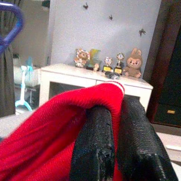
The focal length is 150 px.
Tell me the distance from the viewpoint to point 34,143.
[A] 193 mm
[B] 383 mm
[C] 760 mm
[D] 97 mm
D
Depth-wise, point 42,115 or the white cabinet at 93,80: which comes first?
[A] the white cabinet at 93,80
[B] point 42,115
B
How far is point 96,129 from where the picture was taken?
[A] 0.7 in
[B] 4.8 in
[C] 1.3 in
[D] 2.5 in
D
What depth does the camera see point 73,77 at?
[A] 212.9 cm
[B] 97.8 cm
B
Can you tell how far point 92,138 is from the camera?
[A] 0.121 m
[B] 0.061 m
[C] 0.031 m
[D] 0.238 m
B
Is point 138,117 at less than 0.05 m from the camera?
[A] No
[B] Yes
A
